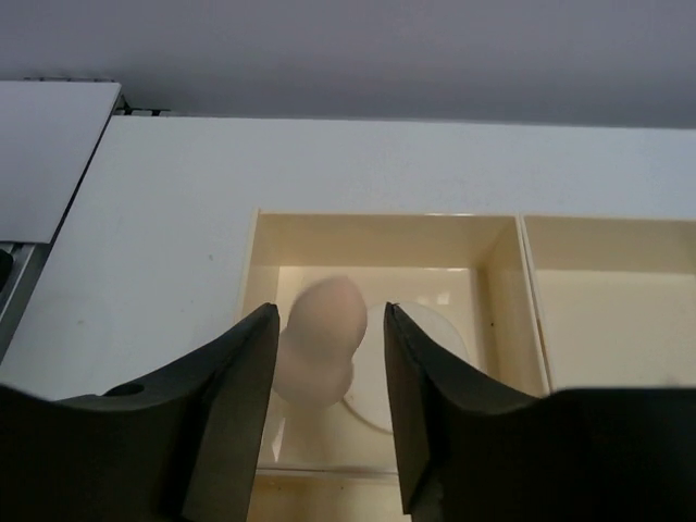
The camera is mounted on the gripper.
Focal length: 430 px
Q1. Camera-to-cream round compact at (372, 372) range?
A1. 277 mm.

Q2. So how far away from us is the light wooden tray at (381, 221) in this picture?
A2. 273 mm.

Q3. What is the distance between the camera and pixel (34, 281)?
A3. 334 mm.

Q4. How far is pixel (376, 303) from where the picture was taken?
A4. 311 mm.

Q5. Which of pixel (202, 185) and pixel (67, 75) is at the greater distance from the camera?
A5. Pixel (67, 75).

